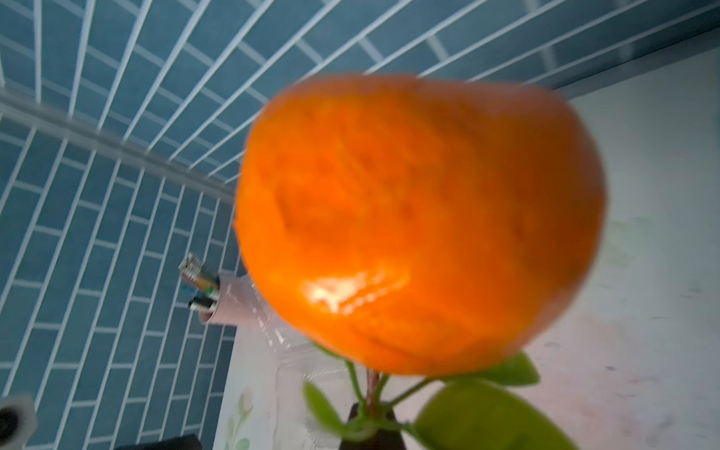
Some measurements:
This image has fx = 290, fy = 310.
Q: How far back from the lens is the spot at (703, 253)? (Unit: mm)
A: approximately 228 mm
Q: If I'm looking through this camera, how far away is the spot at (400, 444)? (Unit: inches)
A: approximately 2.8 in
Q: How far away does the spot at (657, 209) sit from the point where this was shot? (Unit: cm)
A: approximately 25.6 cm
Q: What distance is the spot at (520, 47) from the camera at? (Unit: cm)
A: approximately 33.6 cm
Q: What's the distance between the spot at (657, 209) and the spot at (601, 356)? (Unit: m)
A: approximately 0.130 m
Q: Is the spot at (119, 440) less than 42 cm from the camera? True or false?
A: false
